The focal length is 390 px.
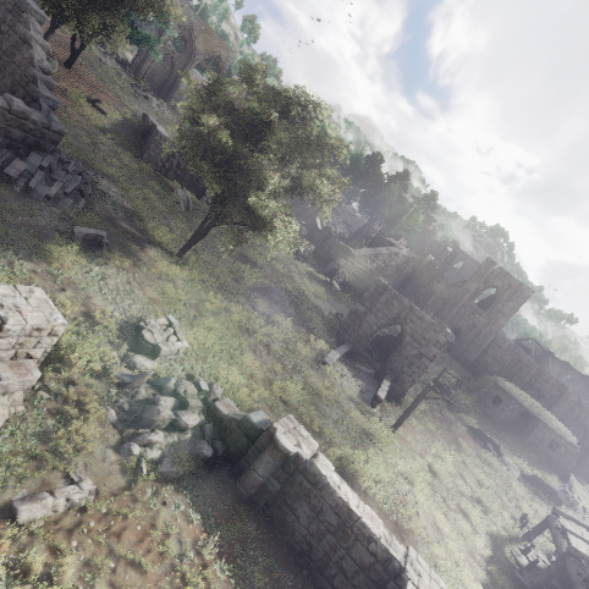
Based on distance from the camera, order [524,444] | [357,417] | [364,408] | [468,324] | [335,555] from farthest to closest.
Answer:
[468,324], [524,444], [364,408], [357,417], [335,555]

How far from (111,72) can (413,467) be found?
39.6m

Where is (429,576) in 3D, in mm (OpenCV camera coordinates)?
(3415, 7042, 9806)

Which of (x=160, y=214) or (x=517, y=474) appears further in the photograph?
(x=517, y=474)

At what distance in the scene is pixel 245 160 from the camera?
1513cm

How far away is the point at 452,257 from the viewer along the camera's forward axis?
5220 cm

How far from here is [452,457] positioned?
2436cm

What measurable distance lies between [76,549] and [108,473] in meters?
1.64

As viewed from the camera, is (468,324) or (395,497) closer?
(395,497)

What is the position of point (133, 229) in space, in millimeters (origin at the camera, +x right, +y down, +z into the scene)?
(-7317, -3040, 18423)

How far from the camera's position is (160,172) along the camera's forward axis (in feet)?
90.6

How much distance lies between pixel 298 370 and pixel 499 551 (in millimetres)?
13233

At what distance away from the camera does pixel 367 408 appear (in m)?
19.7

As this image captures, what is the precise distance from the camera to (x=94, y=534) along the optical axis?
782 centimetres

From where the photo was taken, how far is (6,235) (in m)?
12.5

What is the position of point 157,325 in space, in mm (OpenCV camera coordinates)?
(-4454, 997, 13177)

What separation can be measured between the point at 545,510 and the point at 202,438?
2695 cm

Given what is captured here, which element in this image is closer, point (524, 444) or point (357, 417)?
point (357, 417)

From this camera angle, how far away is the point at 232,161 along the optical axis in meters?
14.9

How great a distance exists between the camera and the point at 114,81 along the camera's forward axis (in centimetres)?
3570

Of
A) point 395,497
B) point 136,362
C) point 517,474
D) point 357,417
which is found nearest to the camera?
point 136,362

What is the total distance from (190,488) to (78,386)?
3.74m

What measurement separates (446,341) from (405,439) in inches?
254
